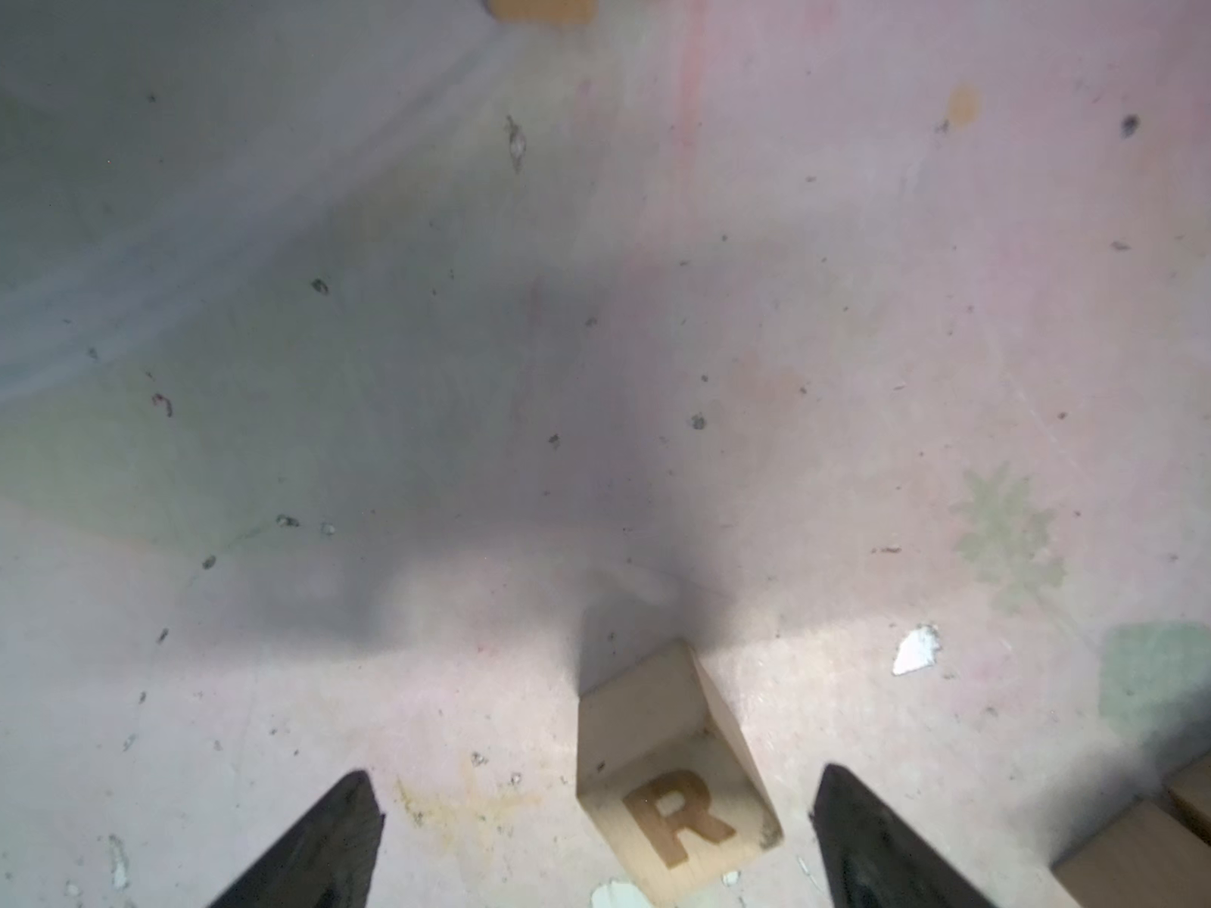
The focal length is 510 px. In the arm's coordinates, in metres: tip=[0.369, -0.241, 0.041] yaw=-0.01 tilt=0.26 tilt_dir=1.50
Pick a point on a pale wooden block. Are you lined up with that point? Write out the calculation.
Pale wooden block: at (1143, 865)
Where the gripper would land: (594, 774)
Error right in the picture ≈ 0.130 m
Error up in the picture ≈ -0.038 m
Picture right, in the arm's axes = (cos(yaw), sin(yaw)) = (cos(-0.01), sin(-0.01)) = (1.000, -0.010)
Picture up, in the arm's axes = (-sin(yaw), cos(yaw)) = (0.010, 1.000)
Move = error right * picture right + error up * picture up = 0.130 * (1.000, -0.010) + (-0.038) * (0.010, 1.000) = (0.130, -0.039) m
Target = tip + move = (0.369, -0.241) + (0.130, -0.039) = (0.499, -0.280) m
Distance to move = sqrt(0.130^2 + (-0.039)^2) = 0.136 m
Lined up (within 0.02 m)? 0.136 >= 0.02, so no
